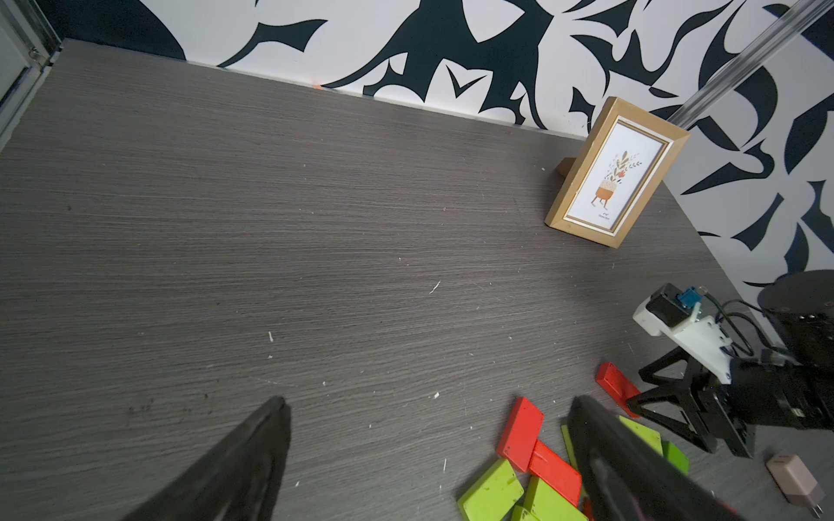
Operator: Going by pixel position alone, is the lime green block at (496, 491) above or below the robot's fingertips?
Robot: below
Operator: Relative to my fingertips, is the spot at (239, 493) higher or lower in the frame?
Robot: lower
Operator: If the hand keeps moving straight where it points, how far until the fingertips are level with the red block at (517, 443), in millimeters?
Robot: roughly 119 mm
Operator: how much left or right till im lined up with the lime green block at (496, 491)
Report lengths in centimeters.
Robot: right: 6.7 cm
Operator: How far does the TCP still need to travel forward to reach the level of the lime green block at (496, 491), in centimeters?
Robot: roughly 8.4 cm
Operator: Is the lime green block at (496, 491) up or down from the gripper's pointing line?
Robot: down
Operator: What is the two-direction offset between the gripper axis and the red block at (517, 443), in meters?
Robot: right: 0.094 m / down: 0.212 m
